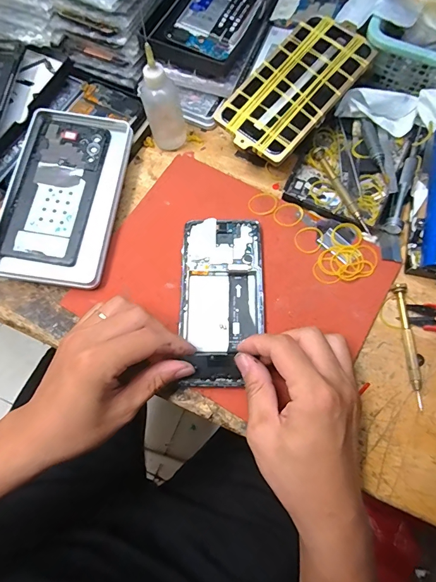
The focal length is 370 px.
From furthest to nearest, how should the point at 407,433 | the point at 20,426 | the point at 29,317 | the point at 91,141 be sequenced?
the point at 91,141, the point at 29,317, the point at 407,433, the point at 20,426

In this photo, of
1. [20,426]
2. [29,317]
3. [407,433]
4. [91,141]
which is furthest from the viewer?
[91,141]

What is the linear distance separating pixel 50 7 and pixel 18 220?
225mm

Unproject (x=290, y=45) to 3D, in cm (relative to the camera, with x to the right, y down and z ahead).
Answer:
(7.4, -25.0, 38.0)

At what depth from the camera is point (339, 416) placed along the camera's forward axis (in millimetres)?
243

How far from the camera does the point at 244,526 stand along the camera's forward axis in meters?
0.427

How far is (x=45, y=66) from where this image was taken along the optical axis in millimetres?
423

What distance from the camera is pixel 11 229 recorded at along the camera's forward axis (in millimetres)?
356

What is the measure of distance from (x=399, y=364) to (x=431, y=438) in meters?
0.061

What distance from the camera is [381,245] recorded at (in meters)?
0.358

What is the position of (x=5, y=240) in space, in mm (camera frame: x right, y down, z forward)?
(-200, -47, 352)

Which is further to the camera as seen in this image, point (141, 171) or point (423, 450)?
point (141, 171)

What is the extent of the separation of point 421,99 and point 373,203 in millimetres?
118

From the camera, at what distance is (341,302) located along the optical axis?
34.0 cm

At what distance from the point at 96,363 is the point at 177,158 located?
0.248m

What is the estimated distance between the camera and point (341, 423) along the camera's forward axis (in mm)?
243

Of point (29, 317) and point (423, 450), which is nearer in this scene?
point (423, 450)

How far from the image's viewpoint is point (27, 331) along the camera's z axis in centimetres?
34.8

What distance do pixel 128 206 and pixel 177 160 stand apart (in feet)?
0.244

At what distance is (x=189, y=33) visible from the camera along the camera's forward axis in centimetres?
38.5

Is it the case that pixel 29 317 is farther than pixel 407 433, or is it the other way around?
pixel 29 317

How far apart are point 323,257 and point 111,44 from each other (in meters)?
0.311

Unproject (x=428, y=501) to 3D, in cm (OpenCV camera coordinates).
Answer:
(16.1, 16.1, 28.7)
